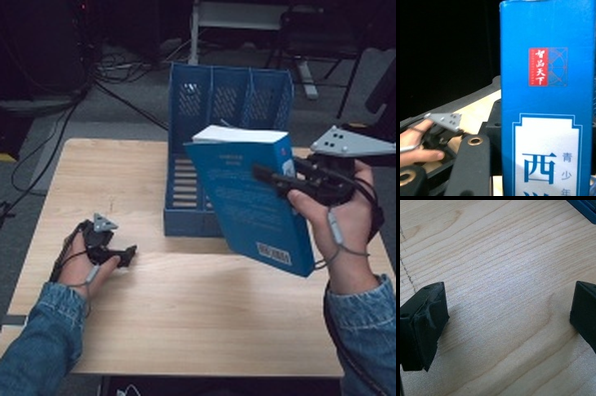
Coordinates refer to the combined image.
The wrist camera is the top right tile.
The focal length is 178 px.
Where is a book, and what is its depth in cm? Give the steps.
Position in the image: (548, 102)
Edge pixels: (501, 98), (592, 98)
Size in the image = 592 − 501 = 91 px
True size ≈ 3.4 cm
Distance from the camera = focal length × true size / size in the image = 178 × 3.4 / 91 = 6.7 cm
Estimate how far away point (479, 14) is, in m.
1.39
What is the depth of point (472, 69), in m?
1.57
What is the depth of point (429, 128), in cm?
35.7
